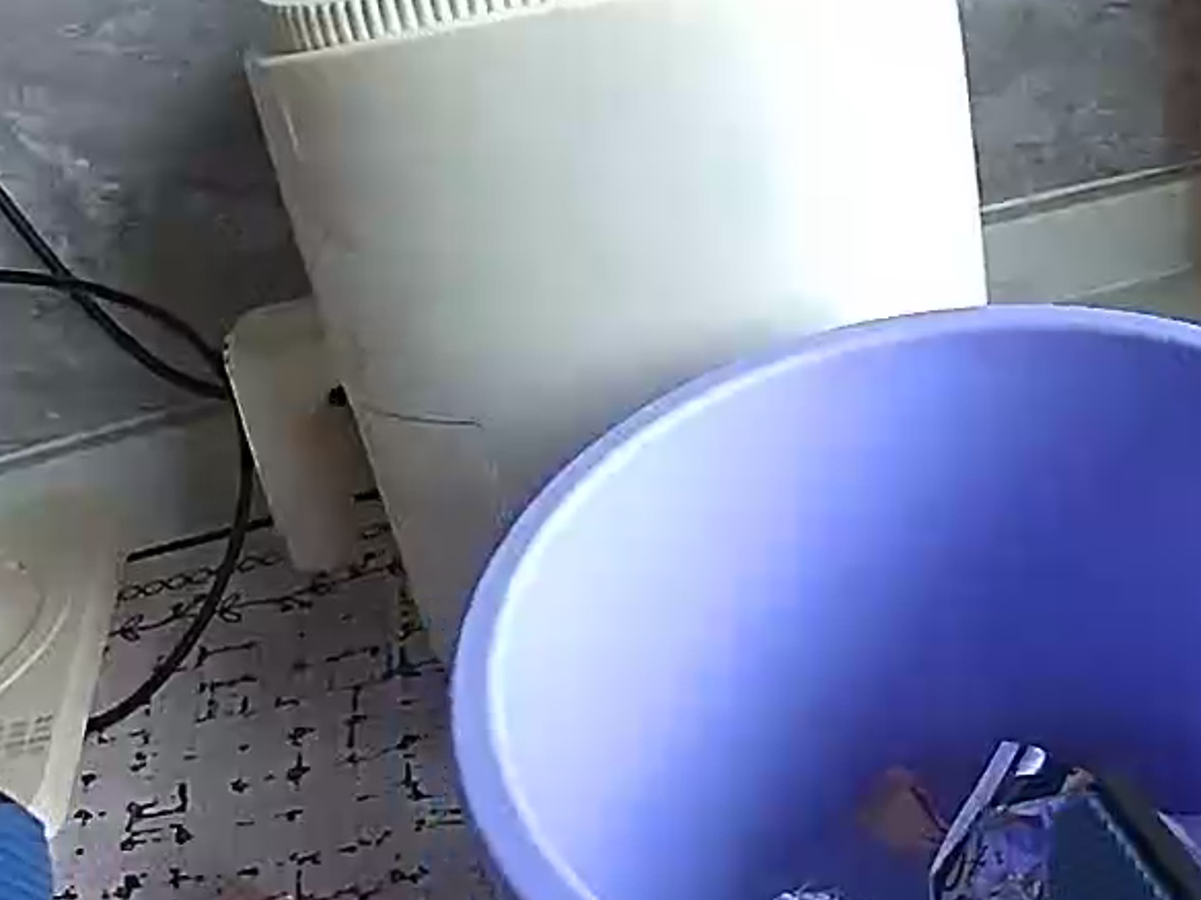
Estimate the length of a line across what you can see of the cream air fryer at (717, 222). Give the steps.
Actual size: about 18.6 cm
Opposite edges: (312, 279), (976, 186)
Size in pixels = sqrt((976 - 312)^2 + (279 - 186)^2) = 670 px
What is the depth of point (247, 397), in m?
0.46
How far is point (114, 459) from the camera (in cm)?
57.9
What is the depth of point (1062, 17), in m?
0.53
